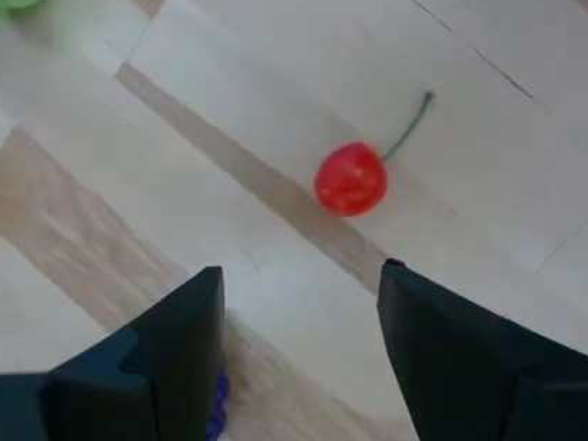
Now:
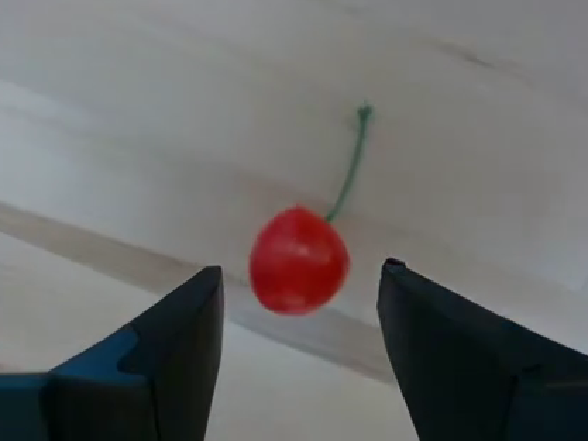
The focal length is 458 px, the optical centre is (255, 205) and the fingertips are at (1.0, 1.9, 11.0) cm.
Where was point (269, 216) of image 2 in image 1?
[339, 144]
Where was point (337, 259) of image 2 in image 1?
[379, 187]
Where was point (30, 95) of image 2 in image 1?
[198, 10]
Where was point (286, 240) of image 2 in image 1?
[348, 162]
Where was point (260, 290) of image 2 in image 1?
[320, 187]
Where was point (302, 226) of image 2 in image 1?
[361, 157]
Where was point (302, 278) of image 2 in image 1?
[355, 185]
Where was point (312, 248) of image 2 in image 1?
[365, 173]
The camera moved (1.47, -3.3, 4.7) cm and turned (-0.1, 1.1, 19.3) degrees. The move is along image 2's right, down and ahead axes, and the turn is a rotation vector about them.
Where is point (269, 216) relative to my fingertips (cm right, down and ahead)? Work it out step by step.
In image 1: (339, 144)
Lens distortion: small
Without the rotation = (339, 144) rotated by (0.1, -1.1, -19.3) degrees = (305, 121)
Disparity in y = 121 - 216 = -95 px
Pixels from centre = 121 - 205 = -84 px
Depth = (focal length * move down - pixels from centre * move ahead) / disparity = (458 * (-3.3) - (-84) * 4.7) / (-95) = (-1511.4 - (-394.8)) / (-95) = -1116.6 / (-95) = 11.8 cm
Right of the camera = (x - centre x) * depth / focal length = (269 - 255) * 11.8 / 458 = 0.4 cm
Down from the camera = (y - centre y) * depth / focal length = (216 - 205) * 11.8 / 458 = 0.3 cm
Offset = (right, down, depth) - fingertips = (0.4, 0.3, 11.8) - (1.0, 1.9, 11.0) = (-0.6, -1.6, 0.8) cm
If I closed now, would that point be between the fingertips? maybe
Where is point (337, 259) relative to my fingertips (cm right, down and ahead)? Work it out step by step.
In image 1: (379, 187)
Lens distortion: small
Without the rotation = (379, 187) rotated by (0.1, -1.1, -19.3) degrees = (357, 148)
Disparity in y = 148 - 259 = -111 px
Pixels from centre = 148 - 205 = -57 px
Depth = (focal length * move down - pixels from centre * move ahead) / disparity = (458 * (-3.3) - (-57) * 4.7) / (-111) = (-1511.4 - (-267.9)) / (-111) = -1243.5 / (-111) = 11.2 cm
Right of the camera = (x - centre x) * depth / focal length = (337 - 255) * 11.2 / 458 = 2.0 cm
Down from the camera = (y - centre y) * depth / focal length = (259 - 205) * 11.2 / 458 = 1.3 cm
Offset = (right, down, depth) - fingertips = (2.0, 1.3, 11.2) - (1.0, 1.9, 11.0) = (1.0, -0.6, 0.2) cm
If I closed now, would that point be between the fingertips? yes
